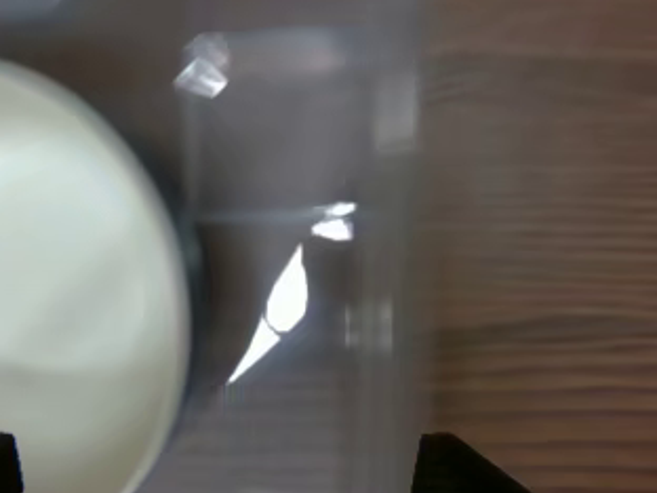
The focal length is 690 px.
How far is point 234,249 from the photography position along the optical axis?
0.285 m

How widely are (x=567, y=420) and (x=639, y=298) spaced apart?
0.173 ft

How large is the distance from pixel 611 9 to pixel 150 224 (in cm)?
19.1

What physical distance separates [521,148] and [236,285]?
0.123 m

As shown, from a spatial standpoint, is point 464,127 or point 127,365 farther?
point 464,127

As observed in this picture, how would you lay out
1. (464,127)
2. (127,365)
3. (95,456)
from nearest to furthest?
(95,456) < (127,365) < (464,127)

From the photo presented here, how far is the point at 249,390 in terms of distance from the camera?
0.944 feet

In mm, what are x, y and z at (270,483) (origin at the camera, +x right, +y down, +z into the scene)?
(-25, 99, 290)

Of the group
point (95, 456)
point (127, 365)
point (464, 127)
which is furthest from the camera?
point (464, 127)

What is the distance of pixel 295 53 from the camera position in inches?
10.93

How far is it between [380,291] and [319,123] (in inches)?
2.84

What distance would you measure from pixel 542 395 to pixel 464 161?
0.309 ft

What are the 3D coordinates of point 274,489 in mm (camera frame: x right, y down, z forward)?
(-24, 102, 290)

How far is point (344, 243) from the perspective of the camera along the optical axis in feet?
0.925

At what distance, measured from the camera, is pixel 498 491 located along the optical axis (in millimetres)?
79

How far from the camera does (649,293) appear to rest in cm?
27.6

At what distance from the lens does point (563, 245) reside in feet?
0.910

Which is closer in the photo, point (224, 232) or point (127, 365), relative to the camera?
point (127, 365)

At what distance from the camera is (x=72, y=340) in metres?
0.260

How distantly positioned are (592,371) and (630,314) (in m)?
0.025

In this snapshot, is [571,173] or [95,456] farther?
[571,173]

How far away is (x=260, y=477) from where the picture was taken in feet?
0.951

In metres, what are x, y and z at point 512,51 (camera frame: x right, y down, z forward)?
(0.068, -0.075, 0.274)
